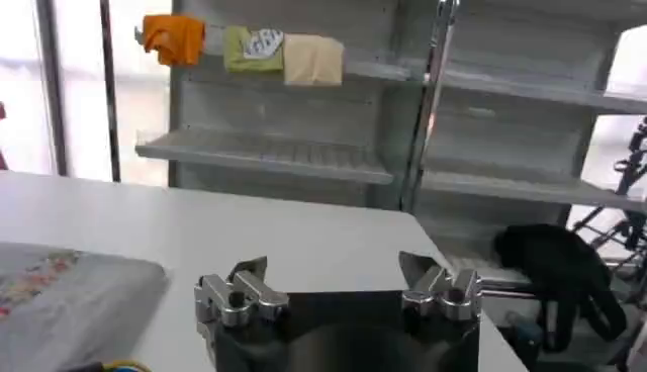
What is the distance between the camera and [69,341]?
0.277 metres

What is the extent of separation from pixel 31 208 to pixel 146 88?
1356mm

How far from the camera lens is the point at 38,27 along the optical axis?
5.181 ft

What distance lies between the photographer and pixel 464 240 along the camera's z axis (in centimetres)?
160.0

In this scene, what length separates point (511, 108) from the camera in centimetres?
151.1

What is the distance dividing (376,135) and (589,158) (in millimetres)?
1063

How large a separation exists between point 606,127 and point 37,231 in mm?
2074

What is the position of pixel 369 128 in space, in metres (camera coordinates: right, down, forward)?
(0.191, -0.290, 1.525)

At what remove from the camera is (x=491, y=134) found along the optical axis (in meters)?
1.545

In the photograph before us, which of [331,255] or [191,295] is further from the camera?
[331,255]

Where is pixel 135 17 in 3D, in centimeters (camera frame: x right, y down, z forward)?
(-89.7, -81.9, 155.2)

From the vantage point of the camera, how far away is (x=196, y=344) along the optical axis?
29.7 cm

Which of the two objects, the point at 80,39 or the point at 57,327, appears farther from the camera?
the point at 80,39

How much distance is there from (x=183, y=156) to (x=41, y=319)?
0.912 m

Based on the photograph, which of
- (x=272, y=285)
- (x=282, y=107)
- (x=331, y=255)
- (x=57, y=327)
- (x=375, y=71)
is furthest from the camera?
(x=282, y=107)

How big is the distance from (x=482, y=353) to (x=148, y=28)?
121.4 centimetres

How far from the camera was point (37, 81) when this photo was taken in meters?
1.668

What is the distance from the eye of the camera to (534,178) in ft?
4.887

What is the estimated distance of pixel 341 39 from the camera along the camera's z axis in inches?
56.39

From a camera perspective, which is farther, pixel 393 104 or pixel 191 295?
pixel 393 104

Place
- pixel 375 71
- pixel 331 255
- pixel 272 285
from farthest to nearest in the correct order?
pixel 375 71 → pixel 331 255 → pixel 272 285

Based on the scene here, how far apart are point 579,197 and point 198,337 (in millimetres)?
1502

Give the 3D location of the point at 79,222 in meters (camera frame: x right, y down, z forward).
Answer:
(-0.355, 0.043, 0.473)
